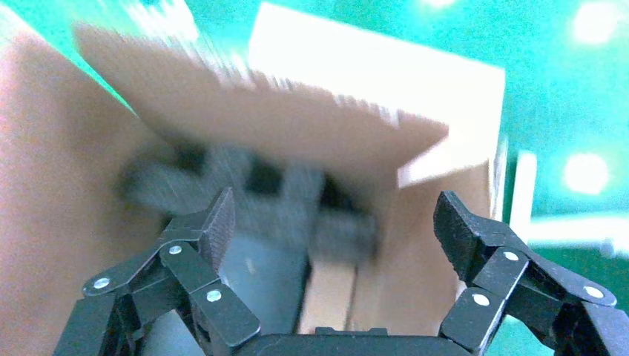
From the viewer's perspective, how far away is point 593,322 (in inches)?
3.02

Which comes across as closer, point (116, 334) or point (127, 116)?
point (116, 334)

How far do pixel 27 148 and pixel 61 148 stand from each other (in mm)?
22

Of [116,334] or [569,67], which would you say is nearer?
[116,334]

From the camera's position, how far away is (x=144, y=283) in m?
0.094

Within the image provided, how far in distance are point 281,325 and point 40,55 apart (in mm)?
315

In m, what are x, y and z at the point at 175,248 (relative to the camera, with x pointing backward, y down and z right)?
(-0.102, 0.021, -0.044)

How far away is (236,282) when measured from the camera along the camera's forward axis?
14.29 inches

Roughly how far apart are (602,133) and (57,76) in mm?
574

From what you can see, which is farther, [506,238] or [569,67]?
[569,67]

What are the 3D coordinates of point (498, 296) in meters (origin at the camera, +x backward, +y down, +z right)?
(-0.082, 0.029, 0.047)

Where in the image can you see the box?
[330, 294]

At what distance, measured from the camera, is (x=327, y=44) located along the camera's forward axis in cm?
39.2

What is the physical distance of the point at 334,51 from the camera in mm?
392

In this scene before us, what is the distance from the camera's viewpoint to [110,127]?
0.236 metres

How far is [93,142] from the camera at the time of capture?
0.735 feet

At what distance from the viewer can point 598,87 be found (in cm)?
42.5

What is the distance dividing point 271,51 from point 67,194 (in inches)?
10.34
